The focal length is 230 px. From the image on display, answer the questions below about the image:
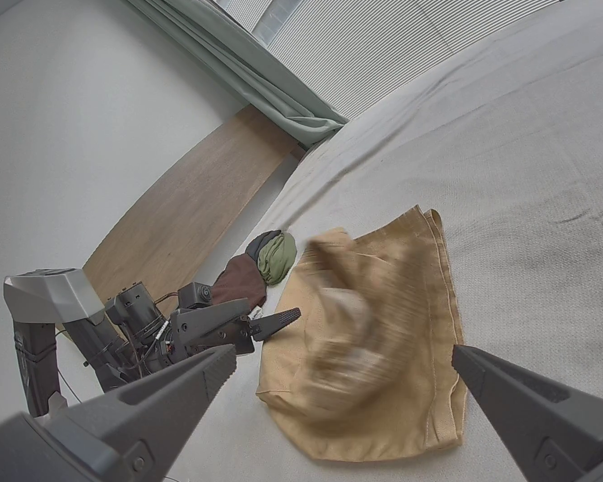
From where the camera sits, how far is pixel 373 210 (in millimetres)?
376

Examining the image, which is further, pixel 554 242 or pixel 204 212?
pixel 204 212

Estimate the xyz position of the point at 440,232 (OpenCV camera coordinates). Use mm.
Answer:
(146, -8, 219)

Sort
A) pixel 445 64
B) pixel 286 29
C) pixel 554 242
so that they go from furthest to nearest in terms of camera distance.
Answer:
pixel 286 29
pixel 445 64
pixel 554 242

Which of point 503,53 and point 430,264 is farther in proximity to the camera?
point 503,53

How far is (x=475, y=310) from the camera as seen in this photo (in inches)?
5.94

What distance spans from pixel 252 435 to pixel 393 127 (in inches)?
28.50

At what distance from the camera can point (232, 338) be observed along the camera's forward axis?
25.6cm

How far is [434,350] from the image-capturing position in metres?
0.159

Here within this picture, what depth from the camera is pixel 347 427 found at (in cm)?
15.8

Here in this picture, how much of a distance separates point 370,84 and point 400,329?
1217 mm

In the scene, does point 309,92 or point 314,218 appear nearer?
point 314,218

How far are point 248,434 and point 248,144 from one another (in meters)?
1.273

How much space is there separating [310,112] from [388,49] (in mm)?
526

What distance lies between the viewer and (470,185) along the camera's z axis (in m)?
0.229

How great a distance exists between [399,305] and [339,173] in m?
0.493

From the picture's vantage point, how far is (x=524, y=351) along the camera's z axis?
0.335ft

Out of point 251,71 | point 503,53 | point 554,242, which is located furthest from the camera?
point 251,71

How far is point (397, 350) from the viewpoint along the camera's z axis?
163mm

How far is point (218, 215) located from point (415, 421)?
1082 mm

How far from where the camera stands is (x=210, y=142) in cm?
113.1

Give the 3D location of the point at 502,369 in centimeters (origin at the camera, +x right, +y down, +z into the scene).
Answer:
(6.4, 4.4, 5.4)

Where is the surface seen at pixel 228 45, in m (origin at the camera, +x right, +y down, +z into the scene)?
(-0.436, -1.027, 1.011)
